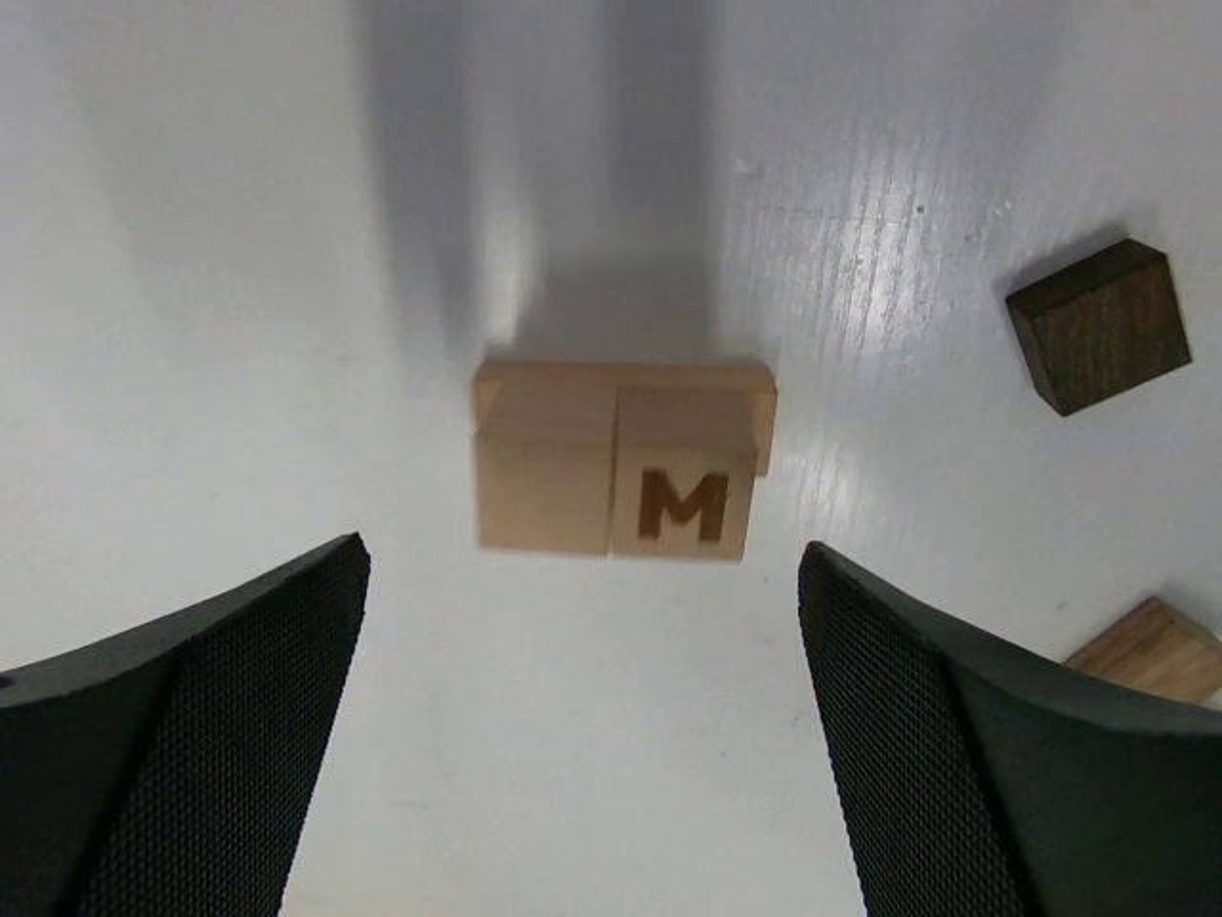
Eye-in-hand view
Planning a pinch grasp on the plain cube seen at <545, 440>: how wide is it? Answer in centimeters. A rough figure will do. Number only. 3
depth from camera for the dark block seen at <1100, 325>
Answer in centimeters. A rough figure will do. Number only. 17
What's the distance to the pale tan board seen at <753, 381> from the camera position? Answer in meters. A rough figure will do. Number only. 0.19
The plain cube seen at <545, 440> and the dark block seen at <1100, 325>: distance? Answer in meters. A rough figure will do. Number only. 0.13
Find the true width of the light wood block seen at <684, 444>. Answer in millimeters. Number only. 29
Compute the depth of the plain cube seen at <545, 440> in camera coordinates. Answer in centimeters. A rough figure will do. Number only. 16
